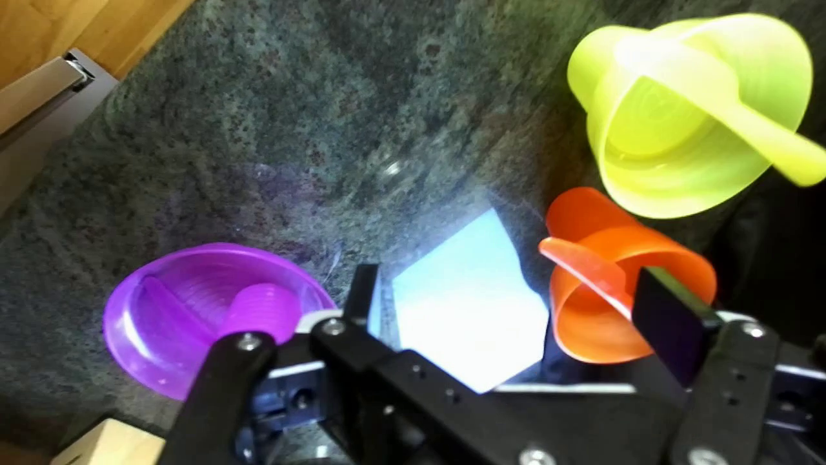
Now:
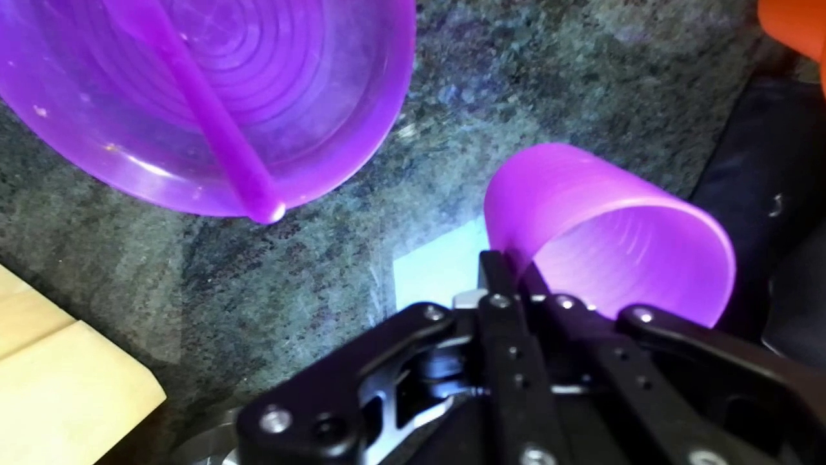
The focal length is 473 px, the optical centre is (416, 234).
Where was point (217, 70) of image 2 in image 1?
hidden
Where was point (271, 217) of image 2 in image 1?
hidden
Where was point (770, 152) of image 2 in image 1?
hidden
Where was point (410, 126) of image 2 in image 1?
hidden
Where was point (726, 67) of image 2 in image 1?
hidden
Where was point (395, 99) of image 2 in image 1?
hidden
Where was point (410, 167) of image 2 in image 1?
hidden
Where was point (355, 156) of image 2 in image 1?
hidden
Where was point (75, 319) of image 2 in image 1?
hidden
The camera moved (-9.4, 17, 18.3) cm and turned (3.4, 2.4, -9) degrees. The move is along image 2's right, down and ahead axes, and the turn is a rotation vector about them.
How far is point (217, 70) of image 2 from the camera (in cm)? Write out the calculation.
Same point in image 1: hidden, so can't triangulate
Depth by eye: about 22.6 cm
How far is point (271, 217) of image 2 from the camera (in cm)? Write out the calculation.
Same point in image 1: hidden, so can't triangulate
Depth by eye: about 24.2 cm
